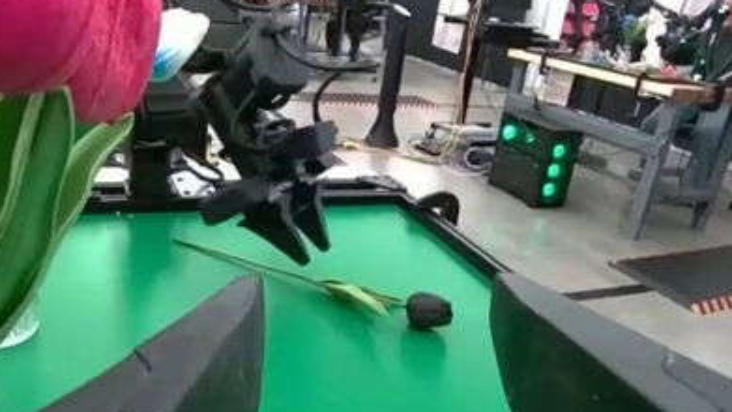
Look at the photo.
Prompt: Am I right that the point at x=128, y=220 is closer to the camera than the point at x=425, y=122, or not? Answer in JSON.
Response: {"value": true}

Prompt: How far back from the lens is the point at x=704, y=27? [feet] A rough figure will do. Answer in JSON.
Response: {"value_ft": 12}

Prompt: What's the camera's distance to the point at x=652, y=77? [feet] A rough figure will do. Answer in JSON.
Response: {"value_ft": 11}

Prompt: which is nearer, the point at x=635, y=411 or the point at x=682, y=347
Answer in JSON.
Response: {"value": "point at x=635, y=411"}

